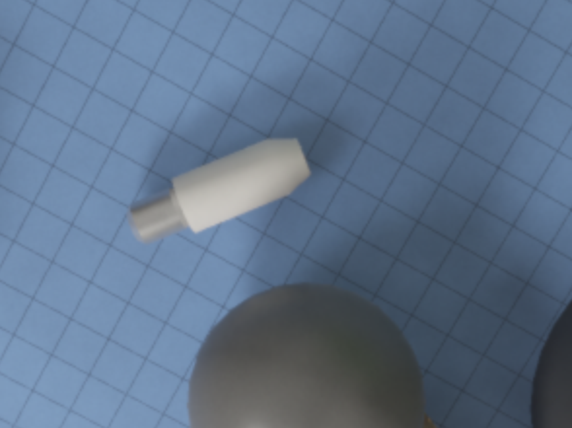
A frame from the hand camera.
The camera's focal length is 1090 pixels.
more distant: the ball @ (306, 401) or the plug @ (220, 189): the plug
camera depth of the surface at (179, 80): 278 mm
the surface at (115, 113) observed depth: 279 mm
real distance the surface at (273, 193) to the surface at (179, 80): 38 mm
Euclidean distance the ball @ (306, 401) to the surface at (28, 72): 113 mm
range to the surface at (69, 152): 280 mm
